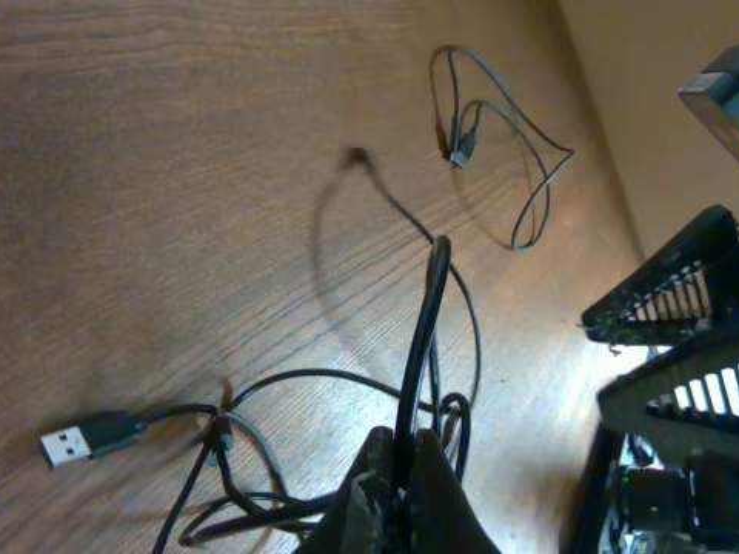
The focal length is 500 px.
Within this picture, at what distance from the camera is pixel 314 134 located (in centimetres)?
32.5

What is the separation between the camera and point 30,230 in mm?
201

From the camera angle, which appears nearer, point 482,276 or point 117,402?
point 117,402

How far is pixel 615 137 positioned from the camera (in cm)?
88.9

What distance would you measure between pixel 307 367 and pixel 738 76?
232 millimetres

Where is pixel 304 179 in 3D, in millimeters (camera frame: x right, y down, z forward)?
(-39, -60, 310)

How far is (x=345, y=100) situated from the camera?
1.162 ft

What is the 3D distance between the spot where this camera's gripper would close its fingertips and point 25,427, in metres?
0.16

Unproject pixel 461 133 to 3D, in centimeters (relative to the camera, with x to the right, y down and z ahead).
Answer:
(8.7, -13.6, 46.7)

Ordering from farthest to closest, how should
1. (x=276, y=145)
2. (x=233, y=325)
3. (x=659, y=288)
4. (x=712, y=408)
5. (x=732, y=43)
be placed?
(x=732, y=43) > (x=276, y=145) > (x=233, y=325) > (x=659, y=288) > (x=712, y=408)

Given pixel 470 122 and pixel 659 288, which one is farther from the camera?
pixel 470 122

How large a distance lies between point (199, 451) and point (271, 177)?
0.492 ft

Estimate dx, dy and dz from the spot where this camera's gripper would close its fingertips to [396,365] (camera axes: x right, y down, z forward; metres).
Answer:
(0.011, 0.026, 0.242)

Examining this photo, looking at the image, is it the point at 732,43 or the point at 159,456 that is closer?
the point at 159,456

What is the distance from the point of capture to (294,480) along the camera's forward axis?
26.2 cm

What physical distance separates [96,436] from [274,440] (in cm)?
8.4

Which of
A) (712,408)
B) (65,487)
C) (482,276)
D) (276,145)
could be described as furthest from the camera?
(482,276)

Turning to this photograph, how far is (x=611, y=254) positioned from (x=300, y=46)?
61.3cm

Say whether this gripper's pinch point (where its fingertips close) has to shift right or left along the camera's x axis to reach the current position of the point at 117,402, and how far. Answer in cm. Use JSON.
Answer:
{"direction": "left", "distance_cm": 10.8}

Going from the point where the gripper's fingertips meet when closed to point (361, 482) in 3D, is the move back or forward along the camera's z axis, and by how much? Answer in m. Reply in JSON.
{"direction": "back", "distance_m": 0.023}

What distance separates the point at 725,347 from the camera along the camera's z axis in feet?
0.47

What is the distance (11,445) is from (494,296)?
36.4 cm

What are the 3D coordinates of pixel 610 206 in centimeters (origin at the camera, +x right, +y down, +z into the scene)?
(40.5, -11.8, 80.6)

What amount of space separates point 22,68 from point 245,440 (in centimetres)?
18.4

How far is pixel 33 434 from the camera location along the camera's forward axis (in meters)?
0.19

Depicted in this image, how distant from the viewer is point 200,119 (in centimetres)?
26.7

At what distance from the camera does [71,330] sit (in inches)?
8.03
